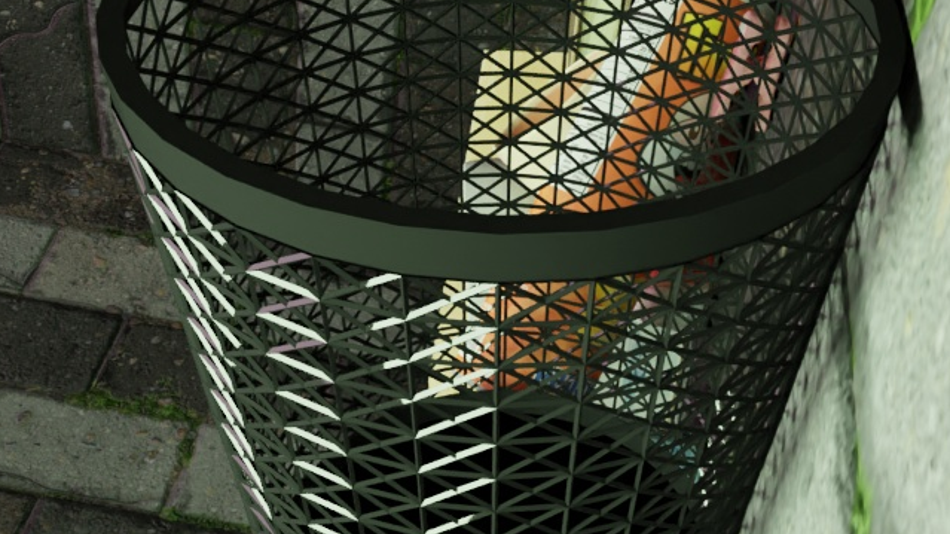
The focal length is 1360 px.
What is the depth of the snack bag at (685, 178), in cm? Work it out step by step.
Edge pixels: (720, 121), (663, 330)
Actual size ≈ 10.9 cm
Size in pixels = √((720 − 663)² + (330 − 121)²) = 217 px
Depth = focal length × actual size / size in pixels = 1360 × 10.9 / 217 = 68.3 cm
